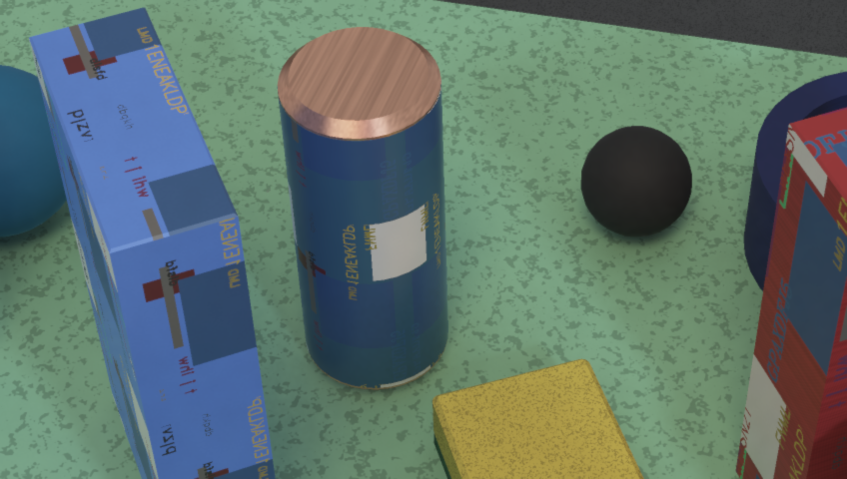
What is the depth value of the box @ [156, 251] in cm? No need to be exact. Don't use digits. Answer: Fifty-two centimetres.
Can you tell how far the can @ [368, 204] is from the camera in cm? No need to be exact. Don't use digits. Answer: Sixty-two centimetres.
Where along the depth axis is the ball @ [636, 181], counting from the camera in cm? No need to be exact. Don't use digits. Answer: Seventy-one centimetres.
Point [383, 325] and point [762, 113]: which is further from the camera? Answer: Point [762, 113].
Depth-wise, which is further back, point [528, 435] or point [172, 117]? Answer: Point [528, 435].
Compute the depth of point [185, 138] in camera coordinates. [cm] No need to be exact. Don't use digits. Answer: Fifty-four centimetres.
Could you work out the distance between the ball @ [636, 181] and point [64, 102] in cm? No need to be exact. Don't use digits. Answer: Twenty-five centimetres.
